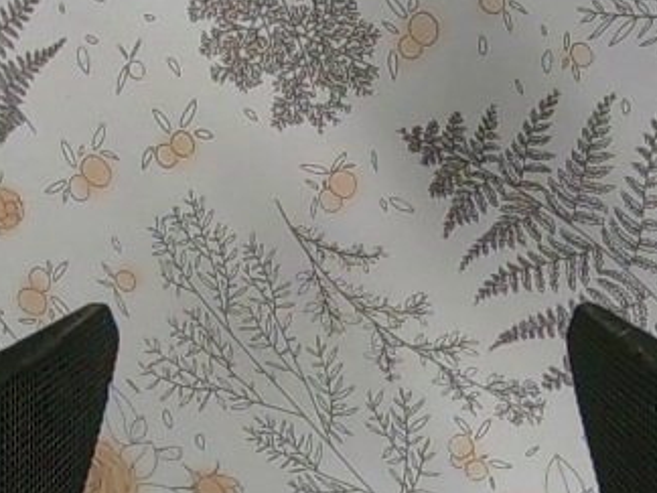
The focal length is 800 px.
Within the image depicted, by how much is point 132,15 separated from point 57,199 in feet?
0.251

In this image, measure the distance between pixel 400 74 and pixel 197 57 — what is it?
0.239 feet

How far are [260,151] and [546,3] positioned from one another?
0.109 meters

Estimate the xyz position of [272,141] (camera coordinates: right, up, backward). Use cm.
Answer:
(-2.0, 3.8, -28.3)

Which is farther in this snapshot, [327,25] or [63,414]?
[327,25]

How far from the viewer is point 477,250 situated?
27.6 cm

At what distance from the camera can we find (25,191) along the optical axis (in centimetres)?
30.9

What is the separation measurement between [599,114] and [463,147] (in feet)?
0.149

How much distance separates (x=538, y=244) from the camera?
10.66 inches

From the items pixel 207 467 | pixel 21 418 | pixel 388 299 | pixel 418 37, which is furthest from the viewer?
pixel 207 467

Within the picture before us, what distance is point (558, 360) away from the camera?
278 mm

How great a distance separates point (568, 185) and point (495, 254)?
34mm

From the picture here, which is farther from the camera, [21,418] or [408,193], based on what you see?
[408,193]

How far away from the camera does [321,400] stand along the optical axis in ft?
0.987

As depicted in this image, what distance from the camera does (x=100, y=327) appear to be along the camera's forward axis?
0.466 feet

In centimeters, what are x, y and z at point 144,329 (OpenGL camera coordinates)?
(-7.1, -3.2, -31.0)

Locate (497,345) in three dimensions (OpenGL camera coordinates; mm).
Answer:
(60, -35, -282)

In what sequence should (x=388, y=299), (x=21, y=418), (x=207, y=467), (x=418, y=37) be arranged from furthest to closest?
1. (x=207, y=467)
2. (x=388, y=299)
3. (x=418, y=37)
4. (x=21, y=418)

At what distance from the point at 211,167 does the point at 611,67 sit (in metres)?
0.142

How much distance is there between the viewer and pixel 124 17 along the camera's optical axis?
0.285 meters

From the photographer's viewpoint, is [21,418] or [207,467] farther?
[207,467]

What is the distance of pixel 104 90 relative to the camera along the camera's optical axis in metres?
0.293

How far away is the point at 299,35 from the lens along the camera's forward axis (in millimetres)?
273
